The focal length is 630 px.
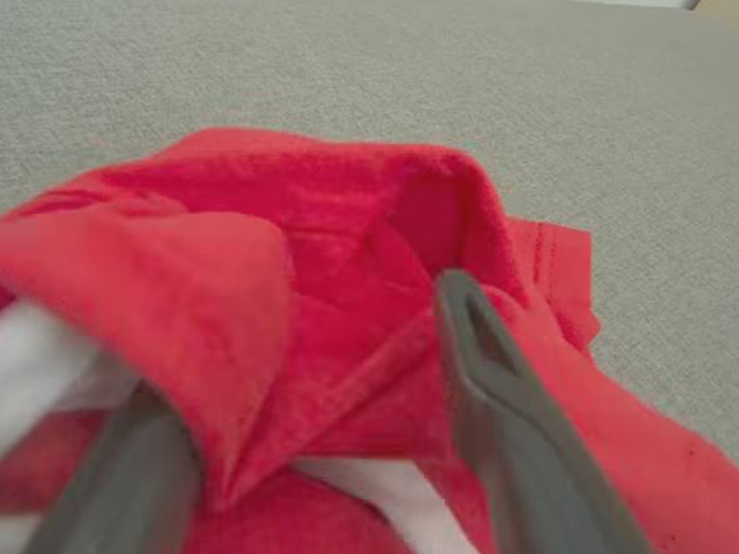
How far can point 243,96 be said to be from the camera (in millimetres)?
195

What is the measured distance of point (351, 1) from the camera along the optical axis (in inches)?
10.55

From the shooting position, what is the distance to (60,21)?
19.3cm

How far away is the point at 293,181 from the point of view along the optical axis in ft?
0.44

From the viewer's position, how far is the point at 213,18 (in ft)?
0.72

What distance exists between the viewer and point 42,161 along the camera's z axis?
15.3 cm

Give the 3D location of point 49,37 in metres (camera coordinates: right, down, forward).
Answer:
(-0.098, -0.073, 0.185)

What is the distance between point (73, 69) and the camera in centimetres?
17.9

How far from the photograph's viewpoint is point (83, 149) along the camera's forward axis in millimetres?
159

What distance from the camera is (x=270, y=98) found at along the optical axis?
0.654 feet
